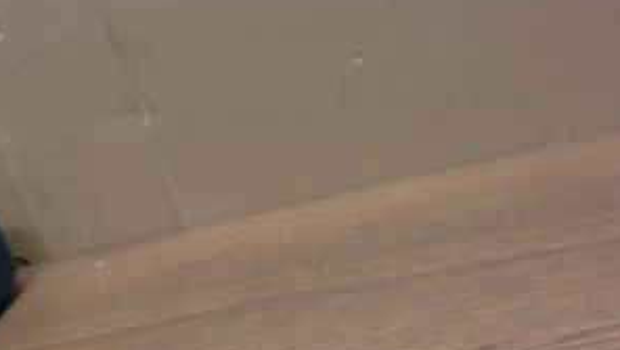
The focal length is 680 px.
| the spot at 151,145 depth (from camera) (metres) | 0.625 |
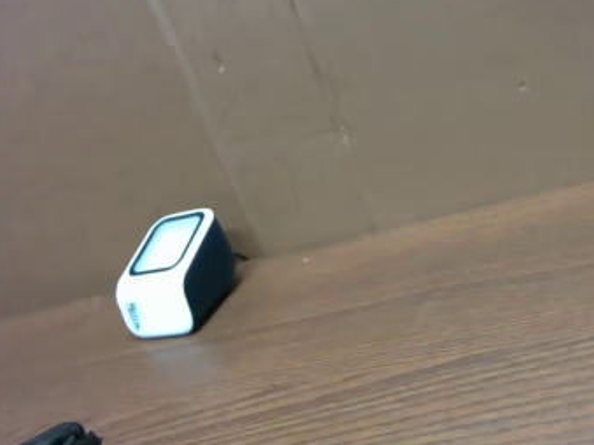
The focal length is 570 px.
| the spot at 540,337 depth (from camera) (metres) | 0.378 |
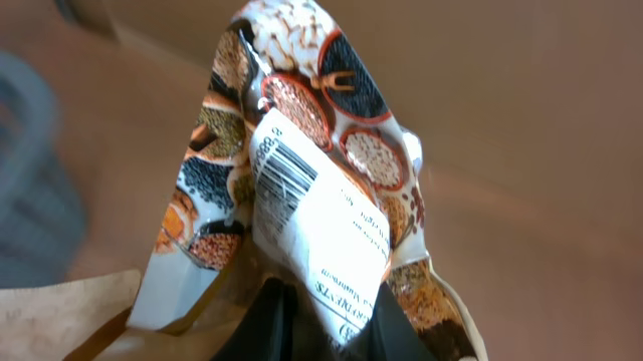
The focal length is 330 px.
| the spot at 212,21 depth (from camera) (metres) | 0.560 |
